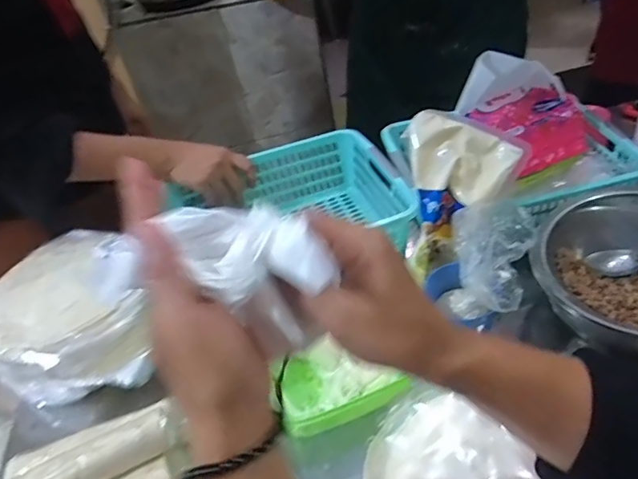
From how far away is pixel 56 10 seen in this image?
63.6 cm

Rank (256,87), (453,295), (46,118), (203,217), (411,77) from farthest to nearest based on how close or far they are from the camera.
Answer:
1. (256,87)
2. (411,77)
3. (46,118)
4. (453,295)
5. (203,217)

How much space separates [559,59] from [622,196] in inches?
36.29

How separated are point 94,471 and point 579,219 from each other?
54.9cm

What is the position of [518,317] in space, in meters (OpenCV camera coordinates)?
(0.244, 0.094, 0.582)

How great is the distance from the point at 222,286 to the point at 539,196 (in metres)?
0.458

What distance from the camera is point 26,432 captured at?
0.577 m

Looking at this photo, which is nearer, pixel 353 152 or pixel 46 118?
pixel 46 118

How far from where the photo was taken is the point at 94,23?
1.001 m

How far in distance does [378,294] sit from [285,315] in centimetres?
4.9

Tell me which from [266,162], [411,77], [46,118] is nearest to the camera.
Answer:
[46,118]

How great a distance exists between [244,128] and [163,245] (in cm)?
122.2

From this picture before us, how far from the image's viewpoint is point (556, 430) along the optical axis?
28.4 cm

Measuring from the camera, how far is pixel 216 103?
134.4cm

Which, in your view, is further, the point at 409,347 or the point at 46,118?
the point at 46,118

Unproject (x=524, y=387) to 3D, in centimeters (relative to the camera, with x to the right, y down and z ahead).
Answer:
(11.8, 8.4, 27.4)

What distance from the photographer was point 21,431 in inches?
22.61

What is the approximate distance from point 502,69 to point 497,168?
6.36 inches

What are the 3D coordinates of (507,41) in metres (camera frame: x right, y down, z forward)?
(0.362, -0.380, 0.875)

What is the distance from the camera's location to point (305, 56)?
4.414 feet

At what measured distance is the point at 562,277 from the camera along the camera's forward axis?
19.71 inches

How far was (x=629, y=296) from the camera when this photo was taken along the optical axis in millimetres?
476

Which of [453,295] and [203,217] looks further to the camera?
[453,295]
